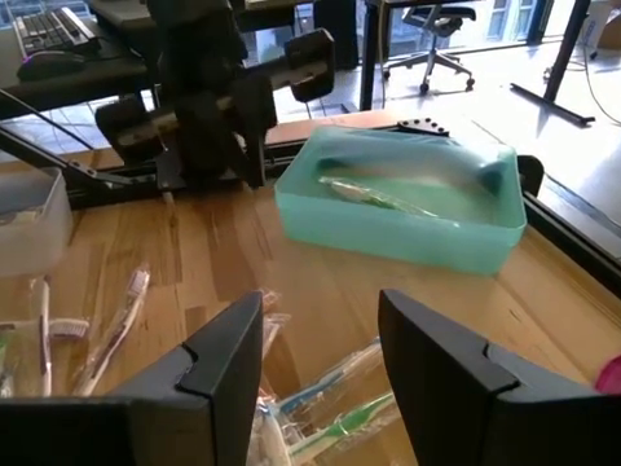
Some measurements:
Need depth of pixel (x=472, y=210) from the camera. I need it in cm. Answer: 52.5 cm
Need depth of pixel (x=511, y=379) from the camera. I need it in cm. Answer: 6.2 cm
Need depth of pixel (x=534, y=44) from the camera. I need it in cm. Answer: 396.7 cm
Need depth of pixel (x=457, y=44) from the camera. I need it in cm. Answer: 378.4 cm
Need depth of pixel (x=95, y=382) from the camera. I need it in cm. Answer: 32.8 cm
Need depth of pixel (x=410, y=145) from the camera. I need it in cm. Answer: 58.3 cm
